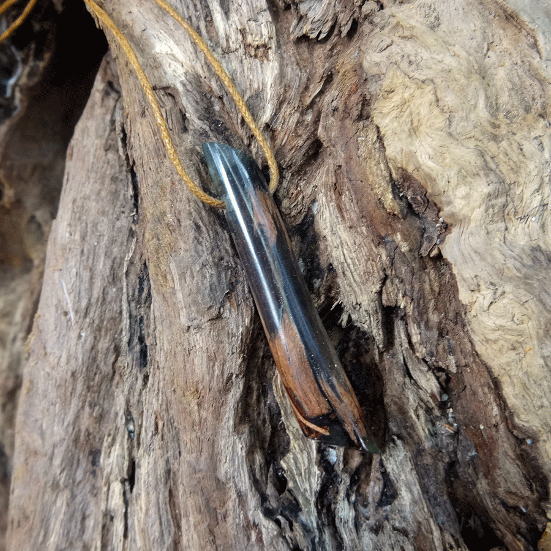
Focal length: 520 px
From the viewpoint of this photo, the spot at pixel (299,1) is 9 cm away.
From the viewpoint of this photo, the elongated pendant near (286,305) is 8 cm away.
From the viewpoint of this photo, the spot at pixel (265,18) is 9 cm away.
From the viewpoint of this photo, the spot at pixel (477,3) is 8 cm away.
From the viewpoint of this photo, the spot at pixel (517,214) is 7 cm away.
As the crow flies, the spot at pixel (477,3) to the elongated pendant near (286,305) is 5 cm.
